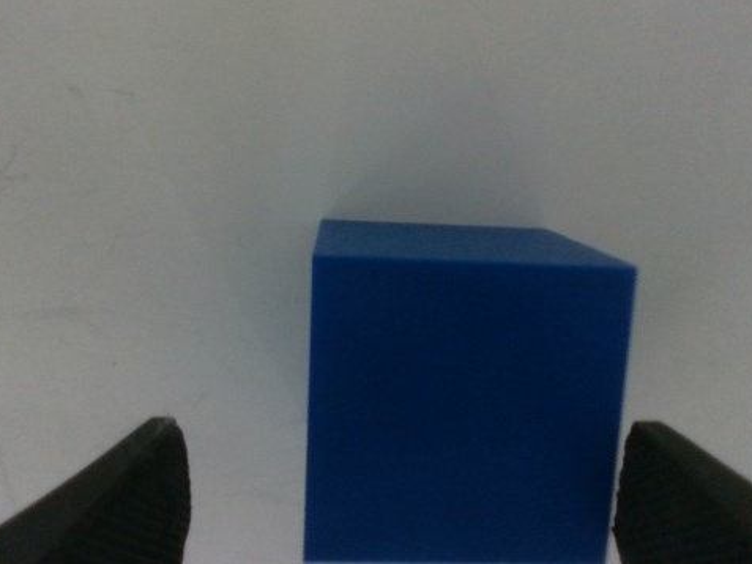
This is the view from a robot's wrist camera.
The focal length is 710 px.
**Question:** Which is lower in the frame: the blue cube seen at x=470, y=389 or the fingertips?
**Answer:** the fingertips

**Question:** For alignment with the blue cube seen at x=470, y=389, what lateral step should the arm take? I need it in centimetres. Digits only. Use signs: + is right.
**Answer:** 1.1

